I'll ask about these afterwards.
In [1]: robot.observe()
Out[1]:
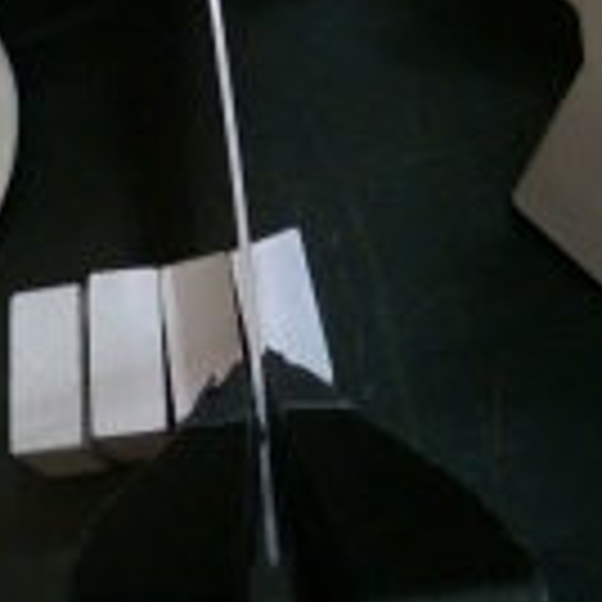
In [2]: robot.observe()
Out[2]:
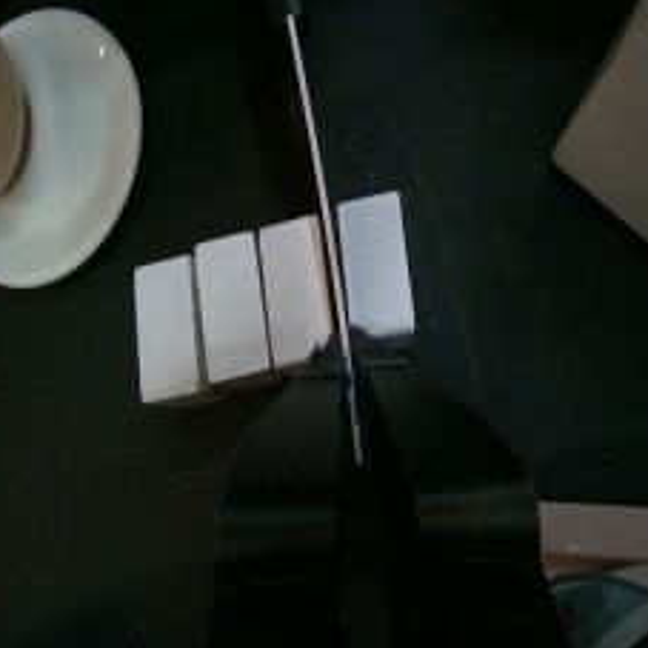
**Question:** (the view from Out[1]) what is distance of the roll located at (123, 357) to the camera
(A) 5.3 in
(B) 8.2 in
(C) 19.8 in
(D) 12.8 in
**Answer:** B

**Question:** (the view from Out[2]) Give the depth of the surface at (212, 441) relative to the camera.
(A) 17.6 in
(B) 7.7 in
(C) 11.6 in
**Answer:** B

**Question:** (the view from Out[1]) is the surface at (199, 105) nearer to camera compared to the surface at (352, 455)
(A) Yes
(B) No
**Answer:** B

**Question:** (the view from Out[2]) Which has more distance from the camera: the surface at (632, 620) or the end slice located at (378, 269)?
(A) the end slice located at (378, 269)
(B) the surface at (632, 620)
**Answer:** A

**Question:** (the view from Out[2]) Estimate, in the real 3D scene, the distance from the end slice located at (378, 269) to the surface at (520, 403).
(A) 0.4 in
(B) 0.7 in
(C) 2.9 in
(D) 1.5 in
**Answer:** C

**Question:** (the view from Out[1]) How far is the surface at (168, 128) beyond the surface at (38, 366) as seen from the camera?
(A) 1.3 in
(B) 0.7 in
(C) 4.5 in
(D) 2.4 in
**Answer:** D

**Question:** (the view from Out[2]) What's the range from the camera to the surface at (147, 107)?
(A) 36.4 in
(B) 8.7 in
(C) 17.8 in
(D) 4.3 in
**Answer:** B

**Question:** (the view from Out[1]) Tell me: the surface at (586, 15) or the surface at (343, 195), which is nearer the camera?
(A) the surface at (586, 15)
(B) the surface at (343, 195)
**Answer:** A

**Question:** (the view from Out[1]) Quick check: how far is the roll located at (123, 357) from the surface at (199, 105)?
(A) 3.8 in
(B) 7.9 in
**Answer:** A

